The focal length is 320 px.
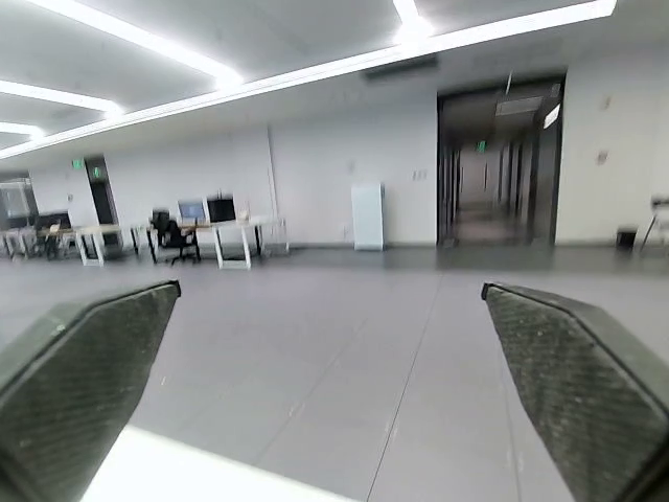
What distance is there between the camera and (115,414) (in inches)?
2.99

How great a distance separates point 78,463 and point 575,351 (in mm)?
106

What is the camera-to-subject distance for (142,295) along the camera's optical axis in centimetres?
8.1

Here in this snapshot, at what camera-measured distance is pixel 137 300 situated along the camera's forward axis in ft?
0.256

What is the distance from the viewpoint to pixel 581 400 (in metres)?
0.068

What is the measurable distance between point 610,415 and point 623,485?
14 millimetres

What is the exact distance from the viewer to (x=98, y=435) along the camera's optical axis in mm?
71

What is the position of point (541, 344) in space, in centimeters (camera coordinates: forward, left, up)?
(7.5, -4.9, -1.8)

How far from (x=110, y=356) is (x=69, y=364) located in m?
0.011

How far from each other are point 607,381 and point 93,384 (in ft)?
0.341

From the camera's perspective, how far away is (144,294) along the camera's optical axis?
8.2cm

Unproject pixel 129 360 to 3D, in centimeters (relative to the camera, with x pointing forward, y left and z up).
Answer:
(7.9, 5.0, -2.3)

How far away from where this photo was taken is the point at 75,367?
62 millimetres

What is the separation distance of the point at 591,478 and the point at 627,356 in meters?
0.030

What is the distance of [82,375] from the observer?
2.51 inches

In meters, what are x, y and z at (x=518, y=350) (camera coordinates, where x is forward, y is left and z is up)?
(0.085, -0.050, -0.022)

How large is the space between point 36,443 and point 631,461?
10.7cm

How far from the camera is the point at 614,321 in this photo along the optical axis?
0.063 m
